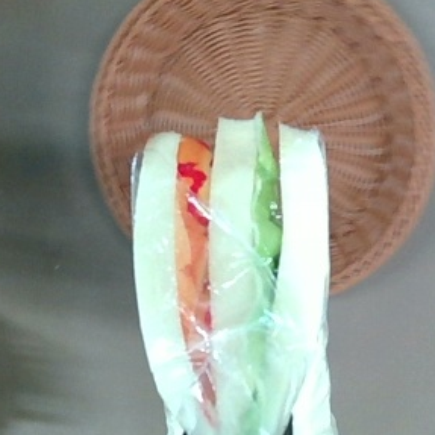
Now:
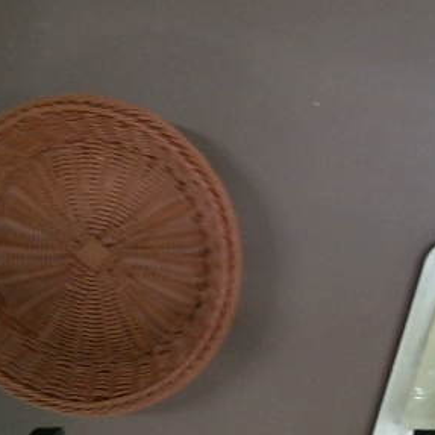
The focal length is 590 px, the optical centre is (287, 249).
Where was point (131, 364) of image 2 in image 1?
hidden
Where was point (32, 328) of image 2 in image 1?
hidden
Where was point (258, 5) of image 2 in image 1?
out of view
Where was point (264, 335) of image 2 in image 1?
out of view
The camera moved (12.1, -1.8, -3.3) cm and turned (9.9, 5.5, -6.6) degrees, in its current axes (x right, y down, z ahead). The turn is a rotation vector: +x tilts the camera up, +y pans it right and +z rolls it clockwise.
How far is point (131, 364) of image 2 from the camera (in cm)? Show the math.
Match in image 1: hidden, so can't triangulate
Depth ~ 57.7 cm
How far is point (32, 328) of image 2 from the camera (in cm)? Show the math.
Match in image 1: hidden, so can't triangulate
Depth ~ 58.4 cm
